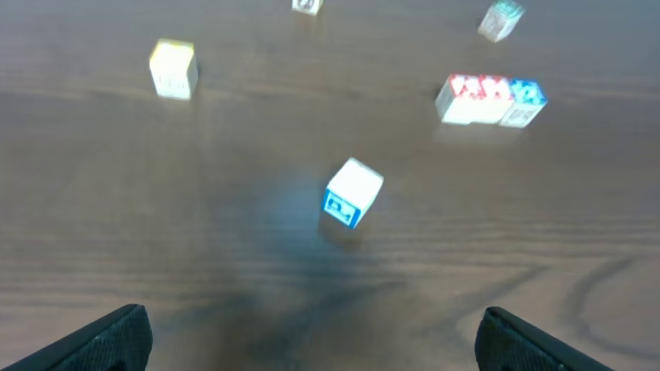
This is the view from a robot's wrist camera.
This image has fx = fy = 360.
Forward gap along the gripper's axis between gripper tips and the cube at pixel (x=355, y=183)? 0.16 m
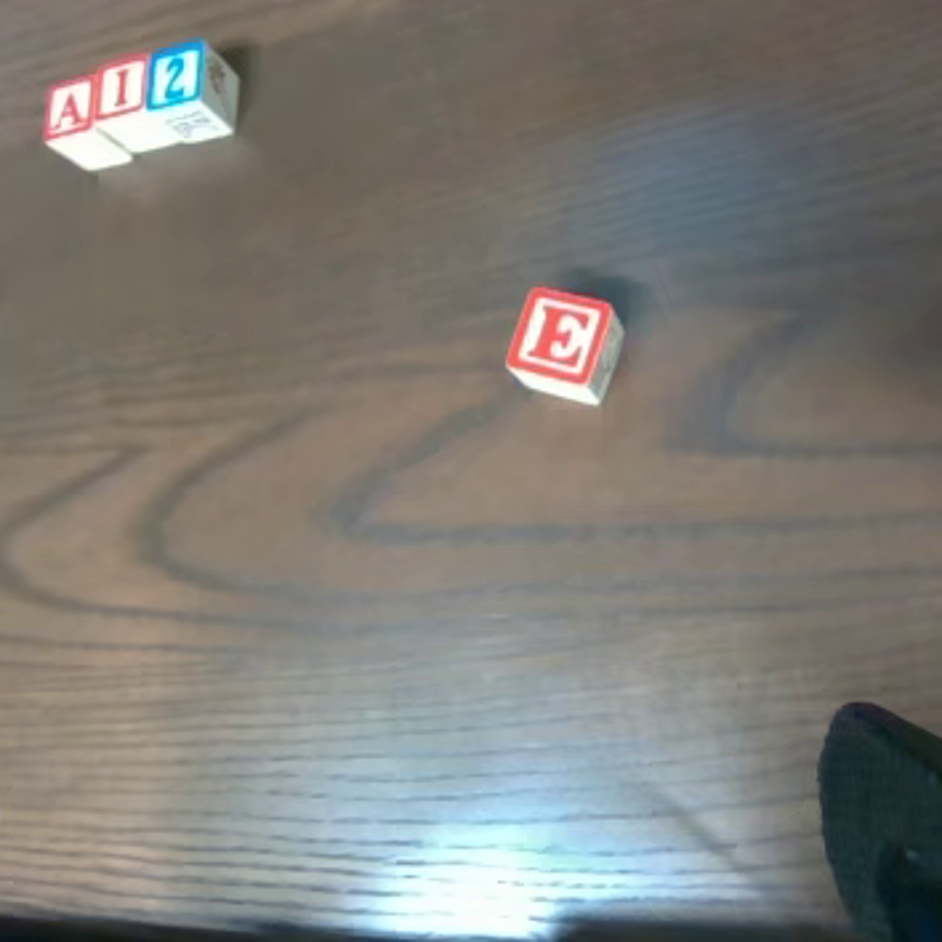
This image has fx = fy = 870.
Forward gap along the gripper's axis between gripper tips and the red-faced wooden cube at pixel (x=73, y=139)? 0.36 m
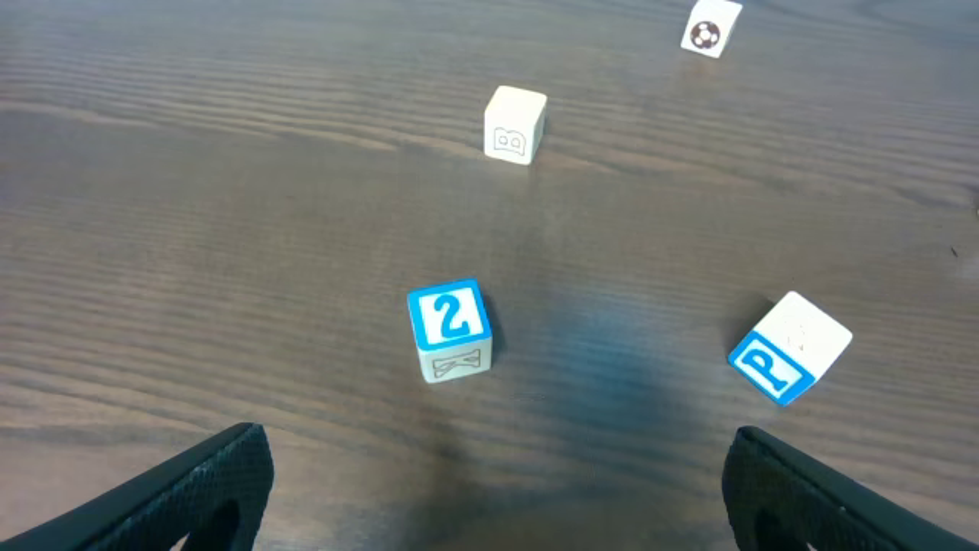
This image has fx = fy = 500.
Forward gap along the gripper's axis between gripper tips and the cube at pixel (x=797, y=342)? 0.10 m
